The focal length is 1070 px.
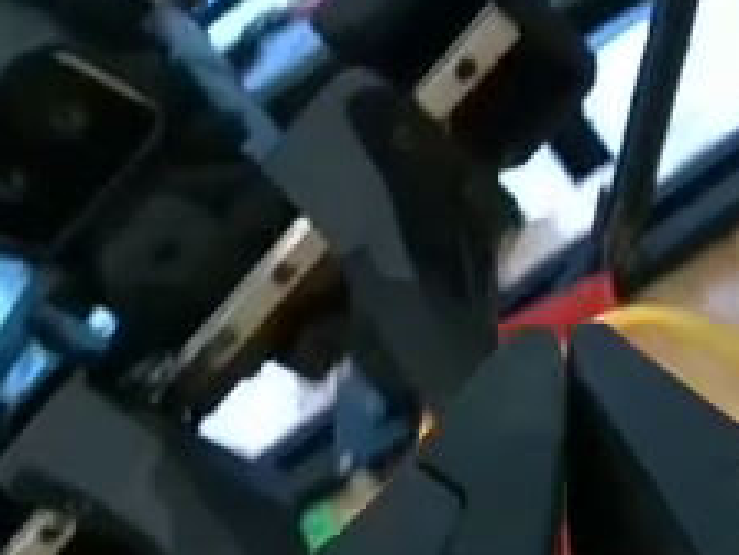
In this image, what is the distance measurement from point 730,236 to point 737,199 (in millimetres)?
22

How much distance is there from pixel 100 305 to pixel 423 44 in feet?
0.301

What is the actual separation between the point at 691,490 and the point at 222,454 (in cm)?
18.3

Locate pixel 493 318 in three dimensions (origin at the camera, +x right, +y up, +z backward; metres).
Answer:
(0.025, -0.008, -0.211)

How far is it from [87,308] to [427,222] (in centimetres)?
8.1

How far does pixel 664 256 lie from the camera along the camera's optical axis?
616 mm

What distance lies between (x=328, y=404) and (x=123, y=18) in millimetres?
530

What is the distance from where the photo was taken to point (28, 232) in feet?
0.764

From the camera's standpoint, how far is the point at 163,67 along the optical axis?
23.1 cm

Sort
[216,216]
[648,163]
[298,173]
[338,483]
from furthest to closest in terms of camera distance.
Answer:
[338,483], [648,163], [216,216], [298,173]

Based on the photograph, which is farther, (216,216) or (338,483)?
(338,483)

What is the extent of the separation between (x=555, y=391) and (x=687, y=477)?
1.8cm

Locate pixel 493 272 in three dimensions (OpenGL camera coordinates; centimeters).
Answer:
(2.7, 0.1, -22.7)

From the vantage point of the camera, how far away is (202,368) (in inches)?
9.50

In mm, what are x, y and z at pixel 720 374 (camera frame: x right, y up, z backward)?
(176, -48, -525)

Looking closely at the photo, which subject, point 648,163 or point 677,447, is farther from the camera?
point 648,163

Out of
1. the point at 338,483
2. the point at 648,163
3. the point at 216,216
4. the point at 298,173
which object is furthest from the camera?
the point at 338,483

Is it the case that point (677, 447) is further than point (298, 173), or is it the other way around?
point (298, 173)

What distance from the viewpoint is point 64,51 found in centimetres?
20.8

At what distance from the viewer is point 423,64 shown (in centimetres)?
23.0

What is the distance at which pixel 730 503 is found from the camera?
68 millimetres

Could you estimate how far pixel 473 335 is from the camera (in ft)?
0.656

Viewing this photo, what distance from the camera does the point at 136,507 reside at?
21.8 centimetres
